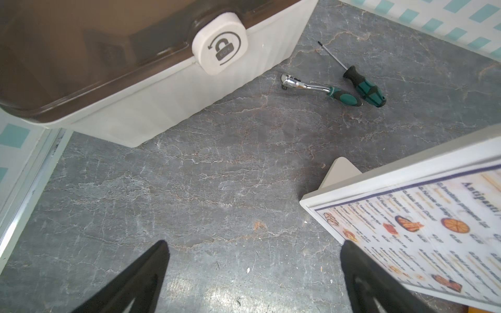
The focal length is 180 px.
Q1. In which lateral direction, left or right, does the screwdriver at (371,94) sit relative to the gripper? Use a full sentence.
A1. To grasp the screwdriver at (371,94), the jaws have to slide right.

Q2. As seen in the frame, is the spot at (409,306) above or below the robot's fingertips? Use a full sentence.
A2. The spot at (409,306) appears below the robot's fingertips in the frame.

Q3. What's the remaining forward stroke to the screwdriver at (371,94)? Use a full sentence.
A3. Measured along the approach axis, the fingertips are short of the screwdriver at (371,94) by 25.7 centimetres.

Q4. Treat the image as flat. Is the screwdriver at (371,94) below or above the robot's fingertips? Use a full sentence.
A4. In the image, the screwdriver at (371,94) is above the robot's fingertips.

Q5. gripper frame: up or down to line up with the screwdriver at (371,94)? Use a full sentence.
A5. In the gripper's own frame, the vertical direction toward the screwdriver at (371,94) is up.

